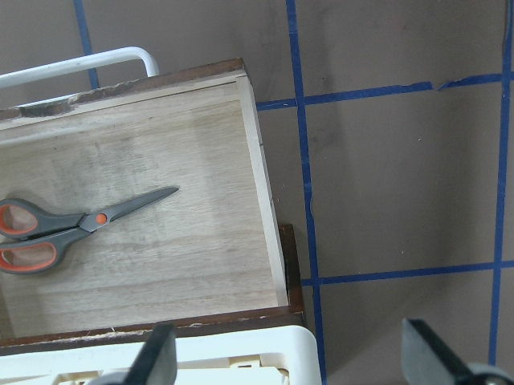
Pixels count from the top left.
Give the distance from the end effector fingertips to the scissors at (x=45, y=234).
30.4 cm.
